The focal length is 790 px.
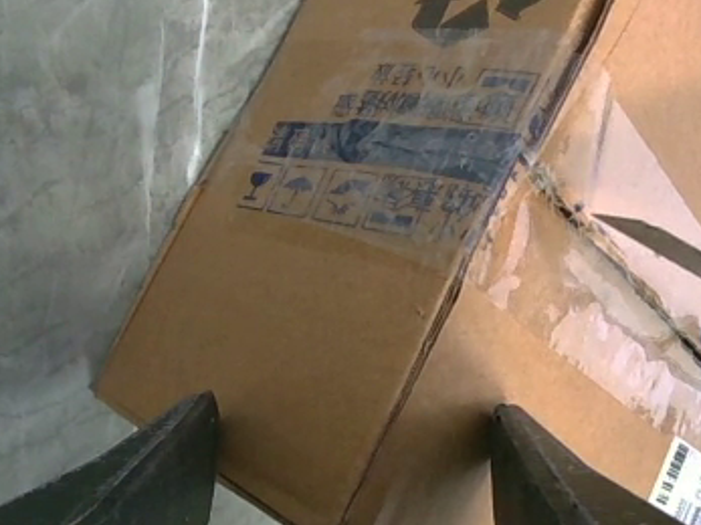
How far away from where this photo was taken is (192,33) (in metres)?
0.20

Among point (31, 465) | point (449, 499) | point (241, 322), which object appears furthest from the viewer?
point (31, 465)

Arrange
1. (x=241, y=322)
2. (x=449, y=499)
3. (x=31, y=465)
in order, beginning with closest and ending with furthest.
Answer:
(x=449, y=499)
(x=241, y=322)
(x=31, y=465)

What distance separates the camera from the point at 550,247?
0.480 feet

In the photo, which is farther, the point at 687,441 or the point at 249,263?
the point at 687,441

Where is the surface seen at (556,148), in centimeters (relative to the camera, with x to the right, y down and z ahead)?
(3.7, -2.0, 14.1)

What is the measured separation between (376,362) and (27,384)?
9.2 centimetres

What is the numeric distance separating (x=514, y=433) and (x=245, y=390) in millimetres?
55

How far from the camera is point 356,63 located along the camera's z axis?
17.9 cm

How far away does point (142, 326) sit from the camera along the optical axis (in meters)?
0.19

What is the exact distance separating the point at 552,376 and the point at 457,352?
1.18 inches

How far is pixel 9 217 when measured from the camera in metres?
0.17

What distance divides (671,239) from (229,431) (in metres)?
0.10

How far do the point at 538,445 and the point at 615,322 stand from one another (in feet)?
0.20

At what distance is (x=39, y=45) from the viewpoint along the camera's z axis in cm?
17.2

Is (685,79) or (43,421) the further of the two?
(43,421)

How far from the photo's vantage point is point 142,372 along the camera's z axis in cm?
17.9

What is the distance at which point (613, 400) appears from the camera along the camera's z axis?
171 millimetres

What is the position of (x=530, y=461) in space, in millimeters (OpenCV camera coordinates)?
(25, 28, 109)

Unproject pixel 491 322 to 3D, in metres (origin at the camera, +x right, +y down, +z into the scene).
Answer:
(0.025, 0.011, 0.140)

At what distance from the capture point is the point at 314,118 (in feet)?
0.59

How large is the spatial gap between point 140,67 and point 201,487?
0.10 metres
